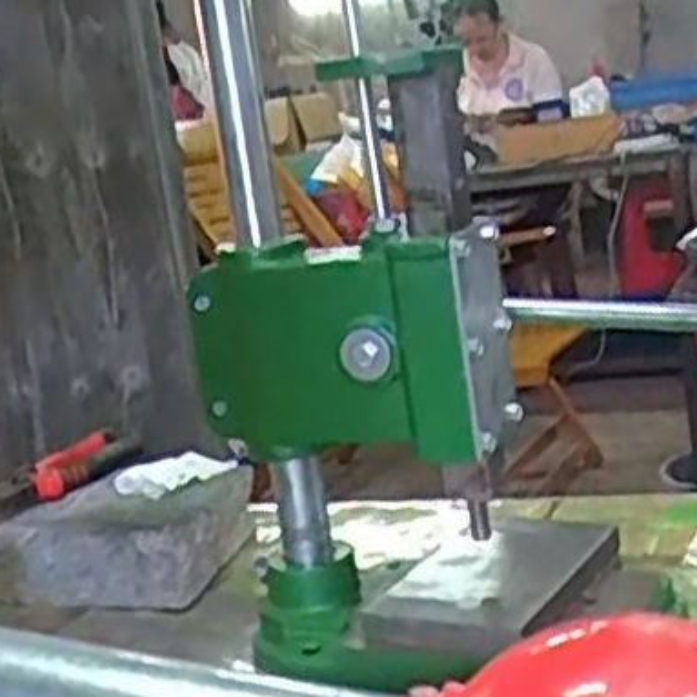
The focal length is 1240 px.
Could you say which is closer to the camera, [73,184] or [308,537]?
[308,537]

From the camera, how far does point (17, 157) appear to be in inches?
67.41

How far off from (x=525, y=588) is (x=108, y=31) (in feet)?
3.941

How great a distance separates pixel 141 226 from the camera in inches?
71.78

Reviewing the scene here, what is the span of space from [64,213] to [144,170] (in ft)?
0.469

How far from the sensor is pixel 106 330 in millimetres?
1847

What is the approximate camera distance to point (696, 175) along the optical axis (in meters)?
2.614

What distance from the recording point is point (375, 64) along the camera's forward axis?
0.636 meters

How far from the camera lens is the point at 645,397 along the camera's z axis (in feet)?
9.023

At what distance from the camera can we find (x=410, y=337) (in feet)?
2.245

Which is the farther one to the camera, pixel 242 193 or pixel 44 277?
pixel 44 277

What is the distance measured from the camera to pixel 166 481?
0.969 metres

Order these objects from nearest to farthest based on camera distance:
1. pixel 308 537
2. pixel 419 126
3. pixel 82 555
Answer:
1. pixel 419 126
2. pixel 308 537
3. pixel 82 555

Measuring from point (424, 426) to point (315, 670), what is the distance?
15.3cm

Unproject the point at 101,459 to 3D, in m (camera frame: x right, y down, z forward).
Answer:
(-0.196, 0.088, 1.010)

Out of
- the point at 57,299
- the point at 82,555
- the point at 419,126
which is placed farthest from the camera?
the point at 57,299

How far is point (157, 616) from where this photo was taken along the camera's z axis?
886mm

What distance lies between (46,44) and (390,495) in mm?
940

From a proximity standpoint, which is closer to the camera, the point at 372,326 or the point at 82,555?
the point at 372,326

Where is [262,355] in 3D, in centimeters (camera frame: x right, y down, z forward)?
(-5.0, 0.4, 73.6)

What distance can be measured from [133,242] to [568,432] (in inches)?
41.80

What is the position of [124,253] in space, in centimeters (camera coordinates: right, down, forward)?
(-32.3, -13.7, 181.0)

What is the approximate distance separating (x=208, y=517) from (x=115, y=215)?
0.954 m
